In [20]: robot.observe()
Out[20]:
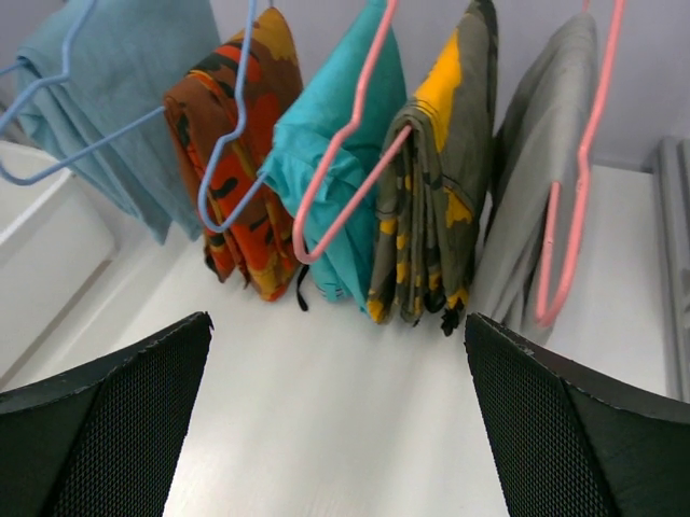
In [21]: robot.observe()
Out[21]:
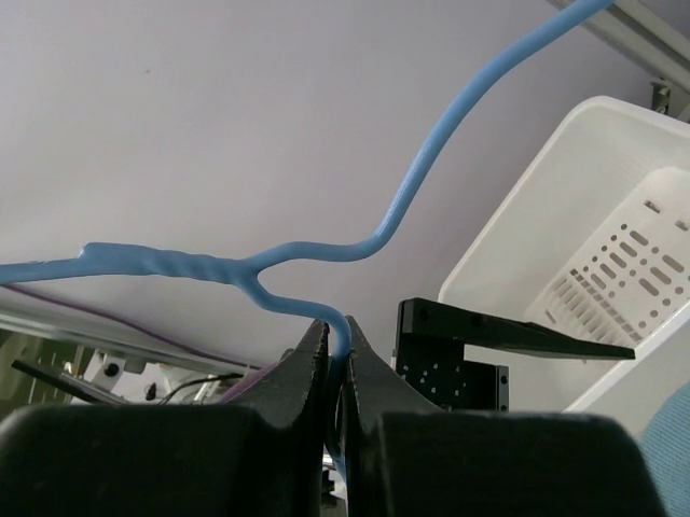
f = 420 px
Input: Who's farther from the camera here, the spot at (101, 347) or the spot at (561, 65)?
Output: The spot at (101, 347).
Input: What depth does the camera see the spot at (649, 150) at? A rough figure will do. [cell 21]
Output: 0.51 m.
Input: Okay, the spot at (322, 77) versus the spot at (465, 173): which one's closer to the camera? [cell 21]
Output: The spot at (322, 77).
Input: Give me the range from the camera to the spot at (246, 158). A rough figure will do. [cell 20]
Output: 0.42 m.
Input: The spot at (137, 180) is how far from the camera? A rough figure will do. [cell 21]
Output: 0.58 m.
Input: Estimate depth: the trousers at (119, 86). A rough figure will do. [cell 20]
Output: 0.39 m.
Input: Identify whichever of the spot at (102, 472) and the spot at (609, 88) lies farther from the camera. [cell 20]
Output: The spot at (609, 88).
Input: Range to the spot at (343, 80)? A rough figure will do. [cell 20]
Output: 0.38 m.
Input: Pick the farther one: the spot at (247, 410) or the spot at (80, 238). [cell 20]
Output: The spot at (80, 238).
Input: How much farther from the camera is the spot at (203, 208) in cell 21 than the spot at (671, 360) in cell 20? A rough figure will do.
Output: 0.15 m.
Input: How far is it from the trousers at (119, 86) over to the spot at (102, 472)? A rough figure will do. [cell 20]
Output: 0.41 m.
